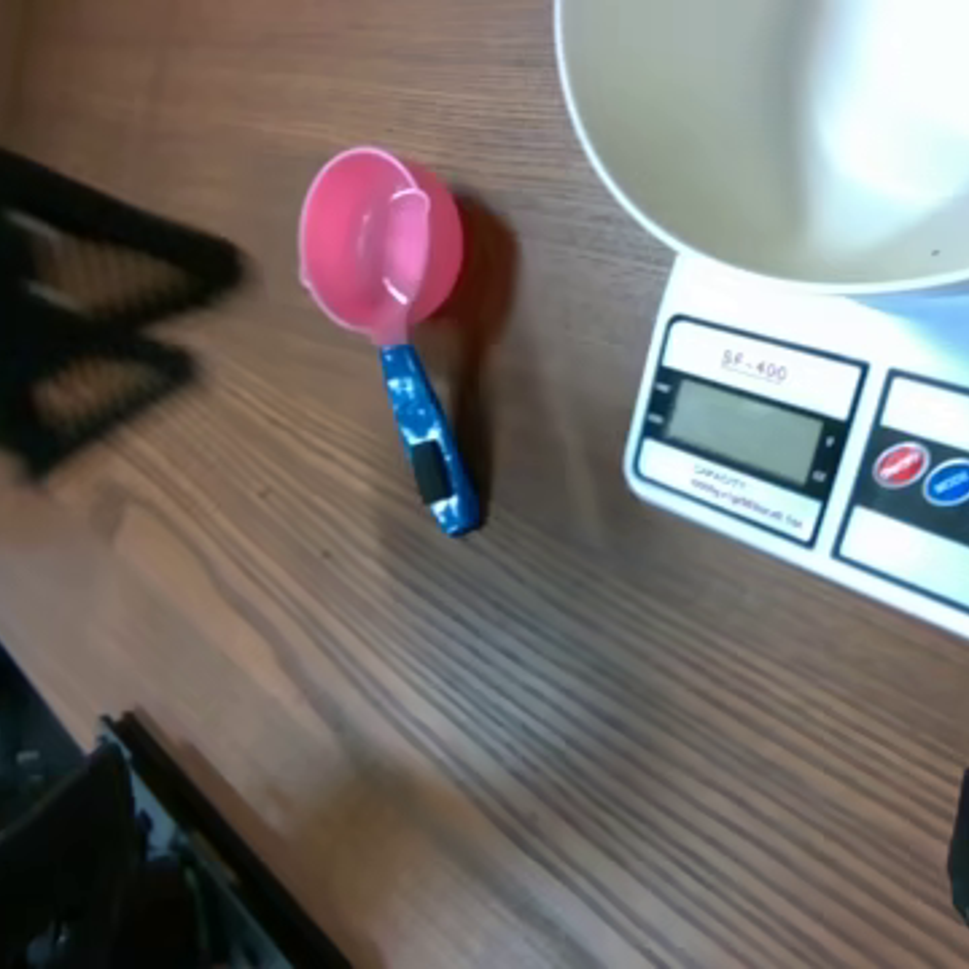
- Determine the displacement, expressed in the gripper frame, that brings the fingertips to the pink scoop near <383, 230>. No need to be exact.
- left 8cm / up 1cm / forward 32cm
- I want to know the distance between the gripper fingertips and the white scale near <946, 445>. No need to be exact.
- 17cm
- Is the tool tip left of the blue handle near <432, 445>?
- no
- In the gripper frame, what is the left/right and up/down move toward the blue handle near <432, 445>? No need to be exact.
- left 5cm / down 6cm
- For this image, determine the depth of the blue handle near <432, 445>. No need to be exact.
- 35cm
